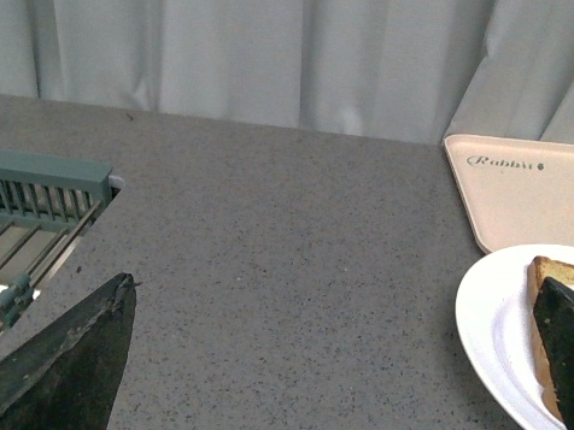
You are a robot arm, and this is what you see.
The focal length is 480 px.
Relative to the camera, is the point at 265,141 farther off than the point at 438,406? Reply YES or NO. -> YES
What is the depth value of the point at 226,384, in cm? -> 33.7 centimeters
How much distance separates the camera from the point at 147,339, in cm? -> 36.6 centimeters
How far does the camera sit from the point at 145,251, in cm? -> 45.2 centimeters
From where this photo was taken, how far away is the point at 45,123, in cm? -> 66.6 centimeters
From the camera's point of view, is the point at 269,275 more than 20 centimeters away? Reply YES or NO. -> YES
